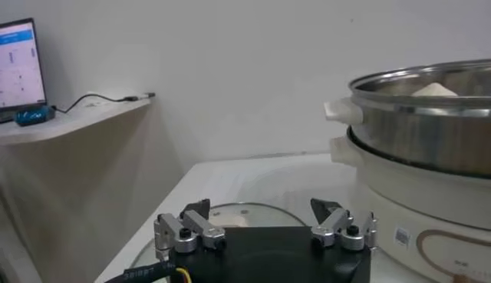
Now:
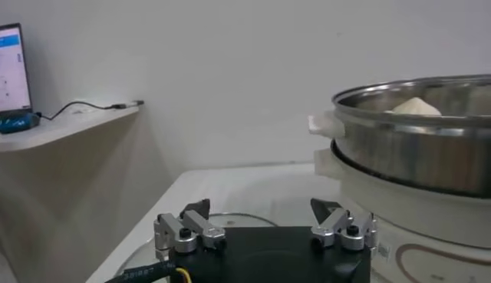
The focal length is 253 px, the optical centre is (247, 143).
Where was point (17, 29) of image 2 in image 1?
[30, 24]
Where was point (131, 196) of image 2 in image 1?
[144, 188]
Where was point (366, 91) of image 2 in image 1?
[383, 77]
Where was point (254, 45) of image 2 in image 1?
[265, 34]
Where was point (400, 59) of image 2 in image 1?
[416, 45]
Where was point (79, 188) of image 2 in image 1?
[93, 180]
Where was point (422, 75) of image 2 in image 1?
[440, 61]
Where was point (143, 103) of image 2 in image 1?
[154, 95]
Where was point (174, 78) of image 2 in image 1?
[185, 69]
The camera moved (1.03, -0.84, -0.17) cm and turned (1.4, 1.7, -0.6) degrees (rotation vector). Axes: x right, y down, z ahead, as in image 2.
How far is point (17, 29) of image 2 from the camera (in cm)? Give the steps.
In image 1: (30, 24)
Lens distortion: small
Without the rotation = (30, 24) rotated by (-1.4, -1.7, 0.6) degrees = (20, 26)
Disparity in x = 20 - 17 = 3 px, too small to triangulate
Estimated depth ≈ 70.2 cm
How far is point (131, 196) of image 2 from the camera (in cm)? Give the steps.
In image 1: (144, 188)
Lens distortion: small
Without the rotation = (144, 188) rotated by (-1.4, -1.7, 0.6) degrees = (134, 194)
Disparity in x = 134 - 131 = 3 px, too small to triangulate
Estimated depth ≈ 82.8 cm
